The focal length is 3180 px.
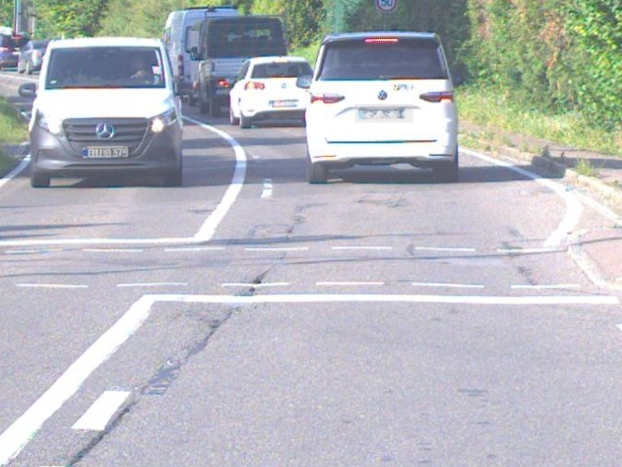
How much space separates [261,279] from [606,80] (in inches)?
1181

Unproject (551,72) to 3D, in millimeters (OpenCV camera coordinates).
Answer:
(4947, -3289, 65341)

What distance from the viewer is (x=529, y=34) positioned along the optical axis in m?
65.9

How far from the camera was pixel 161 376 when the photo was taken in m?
15.8

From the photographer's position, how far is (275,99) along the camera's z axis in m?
65.4

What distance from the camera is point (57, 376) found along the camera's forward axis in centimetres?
1593

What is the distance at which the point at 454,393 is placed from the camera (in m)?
14.9

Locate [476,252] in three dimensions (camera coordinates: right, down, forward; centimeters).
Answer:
(133, 16, 2566)

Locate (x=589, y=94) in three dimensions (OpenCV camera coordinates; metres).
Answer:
(5.34, -2.65, 60.83)

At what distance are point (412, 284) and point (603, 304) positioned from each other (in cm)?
201

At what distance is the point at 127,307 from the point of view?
2018 cm

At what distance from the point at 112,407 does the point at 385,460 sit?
2327 mm

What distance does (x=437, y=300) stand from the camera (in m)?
20.7

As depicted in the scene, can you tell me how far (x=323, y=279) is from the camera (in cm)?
2250

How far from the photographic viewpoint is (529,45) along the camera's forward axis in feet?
216
